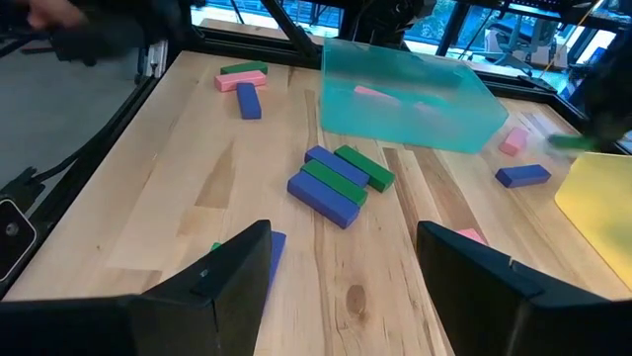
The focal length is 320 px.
Question: With a depth crop keeping only points closer than some threshold, which of the pink block near [227, 80] or the blue block near [328, 202] could be kept while the other is removed?
Answer: the blue block

Question: If someone said the camera shows the green block near [380, 176] on the gripper's left, would you agree or disagree?
Answer: disagree

Question: If a cloth is pulled across the picture starting from the left edge, which gets covered first: the pink block near [227, 80] or the green block near [380, 176]?
Answer: the pink block

Question: Seen from the wrist camera, if a straight sideways move brings the gripper against the pink block near [227, 80], which side of the pink block near [227, 80], left or right, gets touched?
Answer: right

Question: If each object's y is its pixel distance from the top edge of the image, which is farther from zero, the pink block near [227, 80] or the green block near [380, 176]?
Answer: the green block

Question: First claim: the pink block near [227, 80] is nearer the camera than the blue block near [328, 202]. Second claim: the blue block near [328, 202] is nearer the camera than the pink block near [227, 80]. Which is true, the first claim or the second claim?
Answer: the second claim

